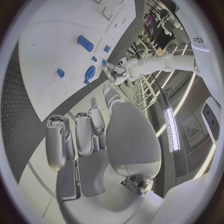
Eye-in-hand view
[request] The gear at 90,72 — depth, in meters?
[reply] Along the camera's viewing axis, the gear at 90,72 is 0.250 meters out.
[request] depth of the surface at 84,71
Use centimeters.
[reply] The surface at 84,71 lies at roughly 22.9 centimeters from the camera.
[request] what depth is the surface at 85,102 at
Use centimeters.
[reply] The camera sees the surface at 85,102 at a depth of 119.4 centimeters.
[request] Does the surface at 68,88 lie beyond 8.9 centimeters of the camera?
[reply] Yes.
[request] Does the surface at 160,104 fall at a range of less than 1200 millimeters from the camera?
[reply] No.
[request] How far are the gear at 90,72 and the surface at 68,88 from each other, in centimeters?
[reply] The real-world distance between the gear at 90,72 and the surface at 68,88 is approximately 11.0 centimeters.
